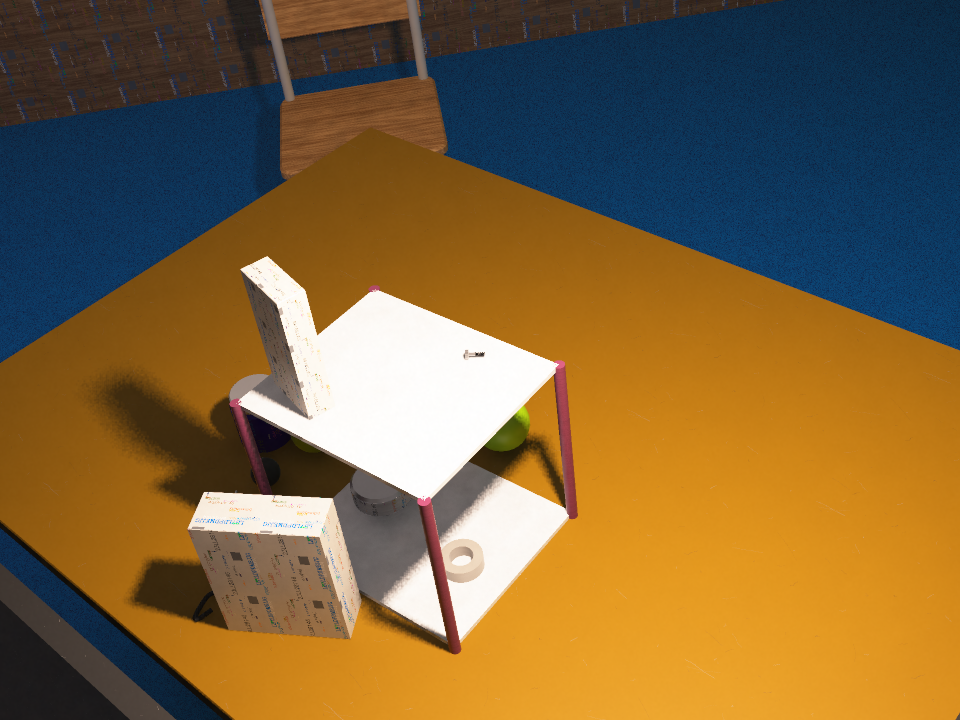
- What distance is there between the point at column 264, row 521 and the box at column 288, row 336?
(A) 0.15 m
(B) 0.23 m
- (B)
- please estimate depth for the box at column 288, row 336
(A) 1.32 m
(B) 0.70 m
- (A)
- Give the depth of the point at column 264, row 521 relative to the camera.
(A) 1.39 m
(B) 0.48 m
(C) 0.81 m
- (A)
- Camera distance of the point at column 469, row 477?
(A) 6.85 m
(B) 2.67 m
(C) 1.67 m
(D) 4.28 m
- (C)
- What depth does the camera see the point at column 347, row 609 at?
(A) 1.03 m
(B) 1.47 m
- (B)
